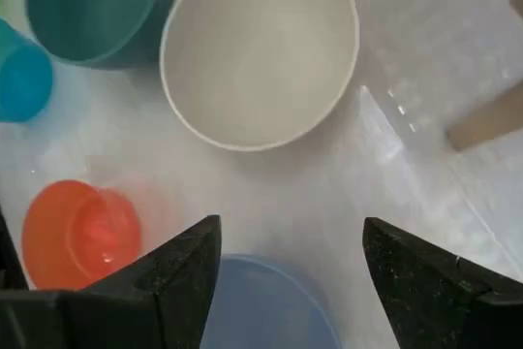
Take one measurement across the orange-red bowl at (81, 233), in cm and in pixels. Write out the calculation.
Physical span ≈ 11.8 cm
Opposite edges: (21, 235), (140, 235)
Span in the image = 140 − 21 = 119 px
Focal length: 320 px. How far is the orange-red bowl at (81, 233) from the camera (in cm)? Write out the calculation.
Distance from the camera = focal length × physical span ÷ span in the image = 320 × 11.8 ÷ 119 = 31.7 cm
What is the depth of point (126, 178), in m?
0.34
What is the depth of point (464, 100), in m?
0.25
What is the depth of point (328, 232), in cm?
27.4
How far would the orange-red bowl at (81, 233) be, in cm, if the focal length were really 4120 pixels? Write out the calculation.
Distance from the camera = focal length × physical span ÷ span in the image = 4120 × 11.8 ÷ 119 = 408.5 cm
